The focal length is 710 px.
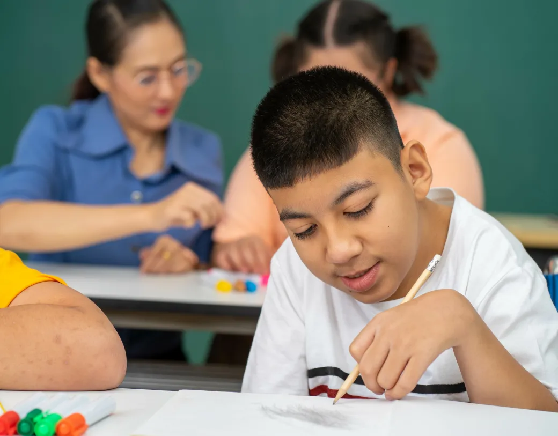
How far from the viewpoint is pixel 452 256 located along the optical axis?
1010 millimetres

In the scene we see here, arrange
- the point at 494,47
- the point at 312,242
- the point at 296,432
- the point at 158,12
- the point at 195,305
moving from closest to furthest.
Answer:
1. the point at 296,432
2. the point at 312,242
3. the point at 195,305
4. the point at 158,12
5. the point at 494,47

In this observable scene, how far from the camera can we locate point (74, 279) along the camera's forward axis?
177cm

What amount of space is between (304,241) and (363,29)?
128cm

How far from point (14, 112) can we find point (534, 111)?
99.4 inches

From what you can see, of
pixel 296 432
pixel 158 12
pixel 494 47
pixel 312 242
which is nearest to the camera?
pixel 296 432

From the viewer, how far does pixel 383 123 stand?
3.20ft

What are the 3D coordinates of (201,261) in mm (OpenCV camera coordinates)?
(-247, 138, 2260)

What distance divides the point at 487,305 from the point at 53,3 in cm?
314

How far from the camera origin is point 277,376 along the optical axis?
106cm

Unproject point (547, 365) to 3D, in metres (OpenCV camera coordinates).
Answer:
(0.33, 0.18, 0.88)

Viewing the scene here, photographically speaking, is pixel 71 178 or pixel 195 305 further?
pixel 71 178

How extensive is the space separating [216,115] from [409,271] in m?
2.51

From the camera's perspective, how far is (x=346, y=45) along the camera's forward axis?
6.59 feet

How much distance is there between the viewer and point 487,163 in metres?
3.28

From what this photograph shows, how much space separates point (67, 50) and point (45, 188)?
1701 mm

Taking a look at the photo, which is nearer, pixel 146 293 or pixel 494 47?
pixel 146 293

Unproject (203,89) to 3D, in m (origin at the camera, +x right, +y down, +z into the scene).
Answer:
(-0.36, -0.62, 3.43)

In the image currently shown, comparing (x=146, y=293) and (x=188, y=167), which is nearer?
(x=146, y=293)

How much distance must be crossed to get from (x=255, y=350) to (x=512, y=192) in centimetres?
249

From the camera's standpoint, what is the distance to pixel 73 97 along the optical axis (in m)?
2.35

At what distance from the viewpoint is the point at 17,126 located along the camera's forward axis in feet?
11.8

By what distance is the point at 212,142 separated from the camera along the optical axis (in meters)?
2.32
